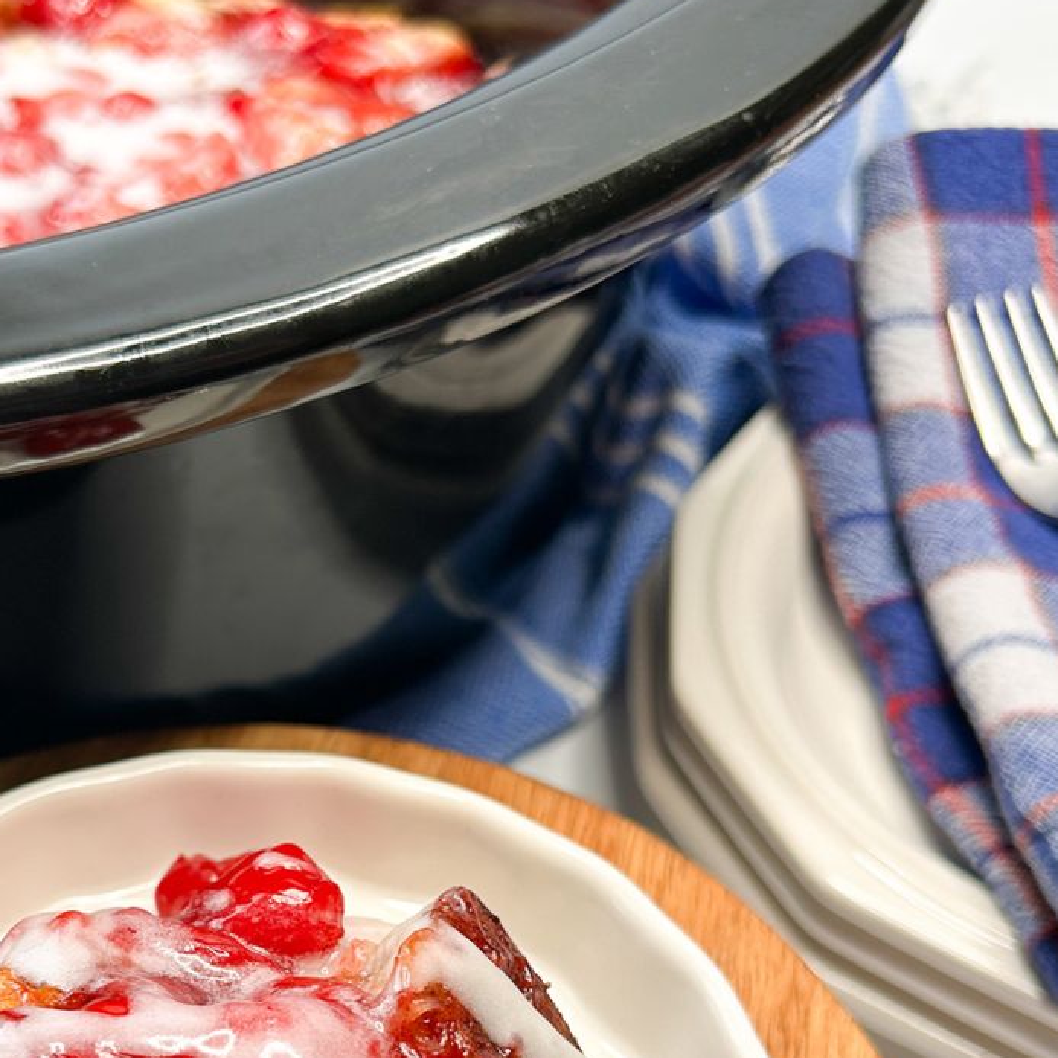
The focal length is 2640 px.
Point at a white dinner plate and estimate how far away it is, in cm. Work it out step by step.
Position in the image: (820, 732)
Opposite edges: (694, 485), (1006, 1028)
Span in pixels = √((1006 − 694)² + (1028 − 485)²) = 626 px
Real span ≈ 11.4 cm
Distance from the camera = focal length × real span / span in pixels = 2640 × 11.4 / 626 = 48.1 cm
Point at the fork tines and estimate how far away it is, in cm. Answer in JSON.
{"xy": [1031, 381], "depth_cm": 50.9}
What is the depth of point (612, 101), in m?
0.39
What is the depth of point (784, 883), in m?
0.47
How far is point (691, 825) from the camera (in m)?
0.48
